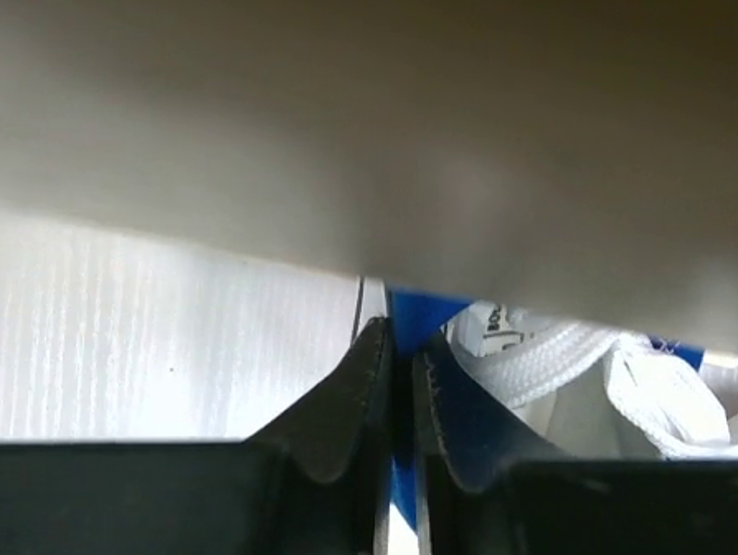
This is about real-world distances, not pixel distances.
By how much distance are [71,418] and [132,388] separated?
0.02m

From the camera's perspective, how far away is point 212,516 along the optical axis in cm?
3.7

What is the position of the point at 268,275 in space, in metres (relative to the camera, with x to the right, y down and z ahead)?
(-0.036, -0.001, 0.235)

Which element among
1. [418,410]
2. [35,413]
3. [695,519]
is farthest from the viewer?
[35,413]

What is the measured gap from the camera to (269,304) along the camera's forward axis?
23.5cm

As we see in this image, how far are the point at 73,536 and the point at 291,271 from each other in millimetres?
204

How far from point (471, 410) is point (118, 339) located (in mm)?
169

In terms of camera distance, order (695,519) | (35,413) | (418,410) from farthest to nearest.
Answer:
(35,413), (418,410), (695,519)

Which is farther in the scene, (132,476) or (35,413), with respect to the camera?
(35,413)

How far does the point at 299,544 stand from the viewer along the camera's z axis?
1.93 inches

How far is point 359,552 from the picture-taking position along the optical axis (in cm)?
8.3

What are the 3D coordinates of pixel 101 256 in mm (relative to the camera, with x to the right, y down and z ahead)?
(-92, -7, 226)

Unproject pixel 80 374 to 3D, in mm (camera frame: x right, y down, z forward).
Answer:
(-99, 33, 226)

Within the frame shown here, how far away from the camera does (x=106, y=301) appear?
0.23m

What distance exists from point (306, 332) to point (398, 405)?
0.11m

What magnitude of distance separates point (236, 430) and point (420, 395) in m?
0.14

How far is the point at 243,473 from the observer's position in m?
0.04

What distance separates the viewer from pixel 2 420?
223mm

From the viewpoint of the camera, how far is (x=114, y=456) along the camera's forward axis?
0.04 metres

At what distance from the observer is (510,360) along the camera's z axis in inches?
5.10

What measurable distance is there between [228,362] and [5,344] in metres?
0.07

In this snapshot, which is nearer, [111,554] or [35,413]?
[111,554]
